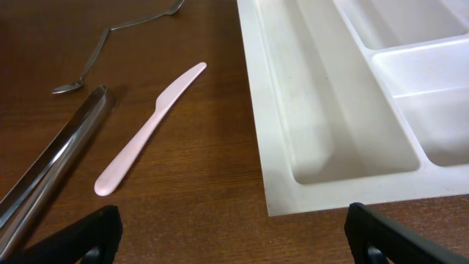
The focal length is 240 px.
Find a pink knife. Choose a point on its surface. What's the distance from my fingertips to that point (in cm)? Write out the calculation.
Where the fingertips would meet: at (233, 217), depth: about 9.5 cm
Pink knife: at (106, 183), depth: about 21.4 cm
Ahead = object depth - fingertip depth = 21.4 - 9.5 = 11.9 cm
Right of the fingertips: about -11.6 cm
Down from the fingertips: about 1.2 cm
Distance = sqrt(ahead^2 + right^2 + down^2) = sqrt(11.9^2 + (-11.6)^2 + 1.2^2) = 16.7 cm
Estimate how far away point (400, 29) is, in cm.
24.7
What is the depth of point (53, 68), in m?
0.327
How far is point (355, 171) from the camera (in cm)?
18.6
